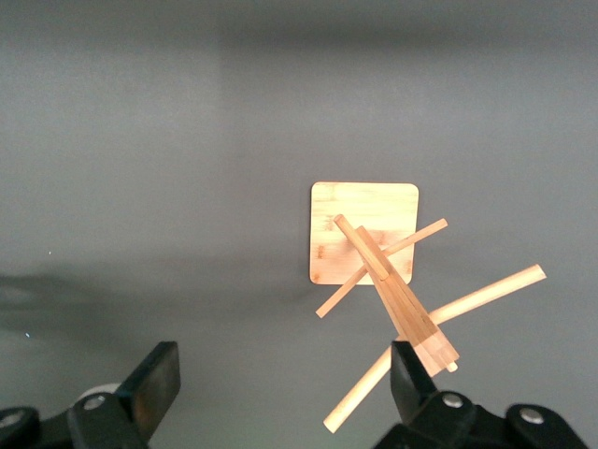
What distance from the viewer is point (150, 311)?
0.591 m

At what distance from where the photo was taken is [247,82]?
1.718ft

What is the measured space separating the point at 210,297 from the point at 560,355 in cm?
59.4

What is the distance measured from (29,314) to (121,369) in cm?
17.6

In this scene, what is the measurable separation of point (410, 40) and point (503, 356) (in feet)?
1.731

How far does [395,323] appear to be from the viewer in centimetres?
27.2

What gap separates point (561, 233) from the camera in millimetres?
565

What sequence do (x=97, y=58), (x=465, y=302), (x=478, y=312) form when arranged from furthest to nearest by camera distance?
(x=478, y=312) > (x=97, y=58) > (x=465, y=302)

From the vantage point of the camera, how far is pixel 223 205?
1.831 ft

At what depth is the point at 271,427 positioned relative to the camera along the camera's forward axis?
0.632 metres

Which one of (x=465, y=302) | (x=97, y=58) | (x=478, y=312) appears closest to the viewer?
(x=465, y=302)

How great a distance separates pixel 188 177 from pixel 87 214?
0.172 meters

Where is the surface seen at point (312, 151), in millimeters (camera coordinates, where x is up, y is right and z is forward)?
(112, 16, 542)

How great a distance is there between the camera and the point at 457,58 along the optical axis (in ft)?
1.693

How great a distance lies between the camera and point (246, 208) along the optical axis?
55.9cm

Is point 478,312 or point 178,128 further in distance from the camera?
point 478,312

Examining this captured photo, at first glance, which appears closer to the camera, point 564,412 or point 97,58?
point 97,58

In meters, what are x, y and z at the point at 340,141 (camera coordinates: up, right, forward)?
(0.125, 0.058, 0.539)

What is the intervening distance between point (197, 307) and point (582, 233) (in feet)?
2.052

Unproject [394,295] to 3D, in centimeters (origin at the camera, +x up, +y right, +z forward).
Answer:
(-5.8, 7.8, 30.4)

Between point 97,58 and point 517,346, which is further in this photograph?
point 517,346

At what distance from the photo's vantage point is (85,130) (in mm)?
537

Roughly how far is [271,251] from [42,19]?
465mm
